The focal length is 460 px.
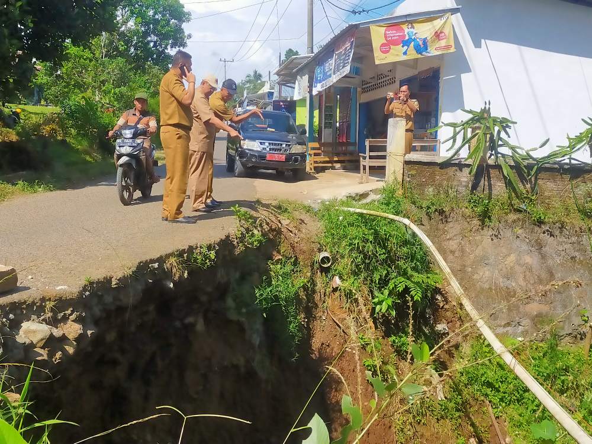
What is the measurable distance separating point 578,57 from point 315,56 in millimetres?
6072

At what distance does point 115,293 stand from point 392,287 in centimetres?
354

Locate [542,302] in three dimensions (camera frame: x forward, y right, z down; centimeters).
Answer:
(665, 359, 117)

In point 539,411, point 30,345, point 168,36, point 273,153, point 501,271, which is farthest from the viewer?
point 168,36

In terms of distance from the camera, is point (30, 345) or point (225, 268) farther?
point (225, 268)

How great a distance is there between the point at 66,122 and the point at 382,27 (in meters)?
8.34

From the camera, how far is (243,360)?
4781 mm

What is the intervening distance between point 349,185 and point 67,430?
22.7 ft

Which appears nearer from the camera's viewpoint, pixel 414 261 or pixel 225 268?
pixel 225 268

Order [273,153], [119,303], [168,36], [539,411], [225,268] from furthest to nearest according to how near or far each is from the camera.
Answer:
1. [168,36]
2. [273,153]
3. [539,411]
4. [225,268]
5. [119,303]

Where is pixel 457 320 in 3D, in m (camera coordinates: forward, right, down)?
(6.23, 2.21, 1.34)

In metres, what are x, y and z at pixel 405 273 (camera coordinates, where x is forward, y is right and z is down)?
(6.04, 1.45, 0.68)

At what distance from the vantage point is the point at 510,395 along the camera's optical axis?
19.4 feet

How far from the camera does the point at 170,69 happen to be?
206 inches

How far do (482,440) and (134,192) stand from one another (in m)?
6.19

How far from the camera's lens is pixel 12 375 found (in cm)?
268

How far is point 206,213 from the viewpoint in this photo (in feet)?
19.5

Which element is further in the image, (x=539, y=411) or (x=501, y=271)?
(x=501, y=271)

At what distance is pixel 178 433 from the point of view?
397 cm

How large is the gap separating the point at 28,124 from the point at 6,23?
4.32 metres

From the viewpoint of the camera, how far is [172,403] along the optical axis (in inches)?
157

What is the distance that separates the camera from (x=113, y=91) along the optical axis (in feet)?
54.9

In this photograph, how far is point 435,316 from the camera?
6.32 m
